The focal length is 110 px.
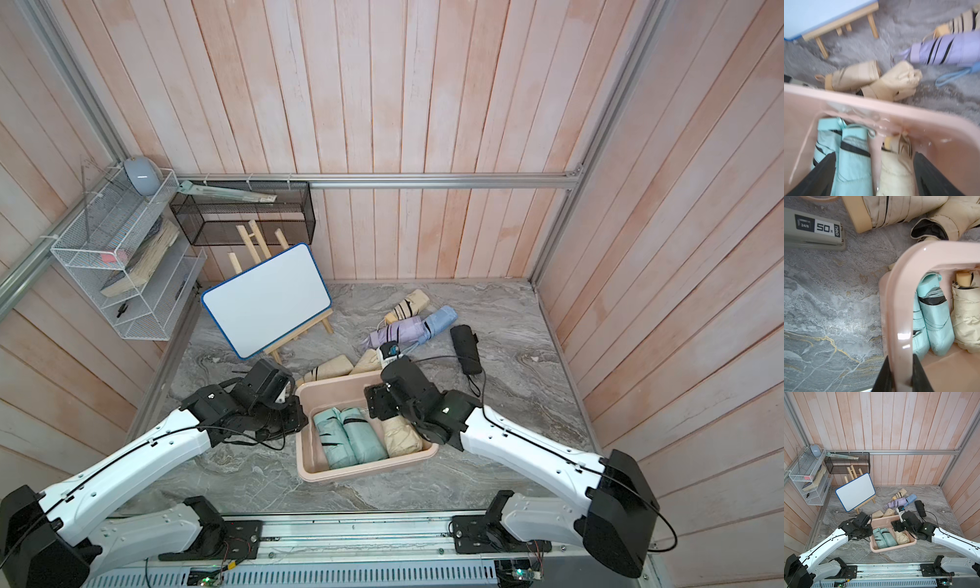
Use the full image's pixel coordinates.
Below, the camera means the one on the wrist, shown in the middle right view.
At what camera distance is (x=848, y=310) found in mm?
197

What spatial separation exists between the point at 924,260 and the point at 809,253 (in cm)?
17.0

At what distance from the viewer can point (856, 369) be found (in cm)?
21.8

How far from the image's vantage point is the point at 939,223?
0.506 feet

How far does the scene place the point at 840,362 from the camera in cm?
20.9

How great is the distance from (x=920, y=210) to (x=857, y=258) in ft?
0.398

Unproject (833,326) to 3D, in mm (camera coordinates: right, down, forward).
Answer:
(-76, 50, 196)

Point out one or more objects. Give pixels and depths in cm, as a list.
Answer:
- grey stapler [794,227]: 13.0 cm
- cream umbrella [968,314]: 19.6 cm

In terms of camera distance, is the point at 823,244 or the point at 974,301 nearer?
the point at 823,244

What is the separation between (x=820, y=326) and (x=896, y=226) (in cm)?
19.8

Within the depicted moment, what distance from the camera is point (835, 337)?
0.200 meters

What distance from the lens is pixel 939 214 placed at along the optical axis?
0.168m

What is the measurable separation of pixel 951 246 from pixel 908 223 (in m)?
0.161

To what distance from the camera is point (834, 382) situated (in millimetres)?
213

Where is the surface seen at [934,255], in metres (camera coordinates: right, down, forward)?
(0.031, -0.021, 0.059)

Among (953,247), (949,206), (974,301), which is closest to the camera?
(953,247)

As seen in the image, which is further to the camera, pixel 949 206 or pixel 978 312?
pixel 978 312

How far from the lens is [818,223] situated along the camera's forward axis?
137mm
